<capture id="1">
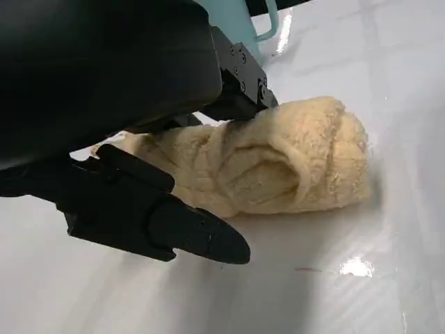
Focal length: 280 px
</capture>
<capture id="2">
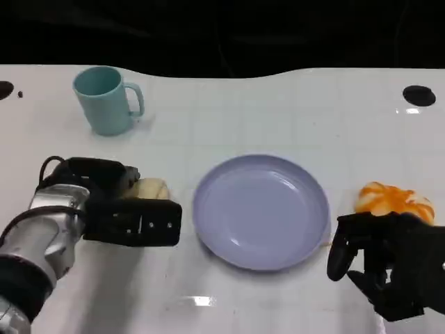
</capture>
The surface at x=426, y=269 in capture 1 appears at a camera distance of 0.12 m.
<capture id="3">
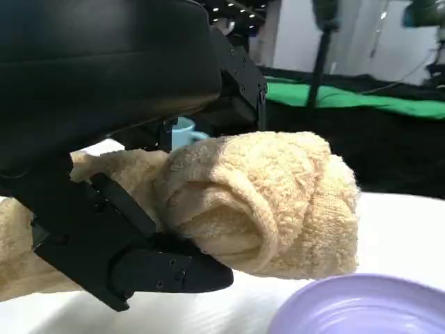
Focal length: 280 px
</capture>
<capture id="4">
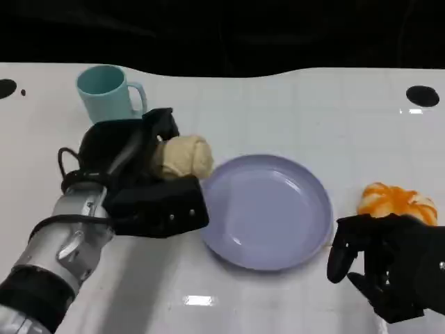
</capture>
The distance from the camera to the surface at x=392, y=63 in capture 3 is 1.49 m.
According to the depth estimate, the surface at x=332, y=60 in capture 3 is 1.53 m from the camera.
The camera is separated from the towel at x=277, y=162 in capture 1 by 0.12 m.
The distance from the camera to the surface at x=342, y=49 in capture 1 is 0.26 m.
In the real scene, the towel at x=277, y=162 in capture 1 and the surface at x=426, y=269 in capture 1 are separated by 0.08 m, point to point.
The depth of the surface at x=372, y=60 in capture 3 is 1.52 m.
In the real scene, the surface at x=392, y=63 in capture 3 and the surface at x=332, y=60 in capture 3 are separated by 0.32 m, point to point.
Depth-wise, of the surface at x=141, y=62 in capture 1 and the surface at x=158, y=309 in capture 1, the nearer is the surface at x=141, y=62 in capture 1.
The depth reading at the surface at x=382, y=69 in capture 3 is 1.52 m.
